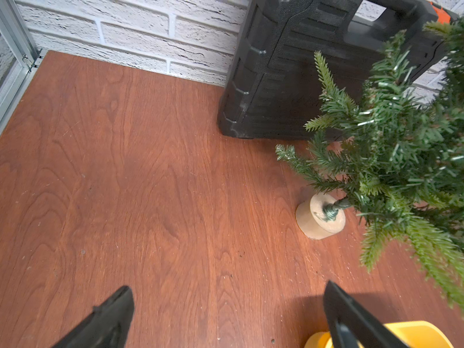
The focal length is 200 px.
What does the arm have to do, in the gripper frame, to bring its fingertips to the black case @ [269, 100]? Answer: 7.1 cm to the right, 4.8 cm up, 30.8 cm forward
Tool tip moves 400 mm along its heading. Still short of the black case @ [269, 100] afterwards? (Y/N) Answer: N
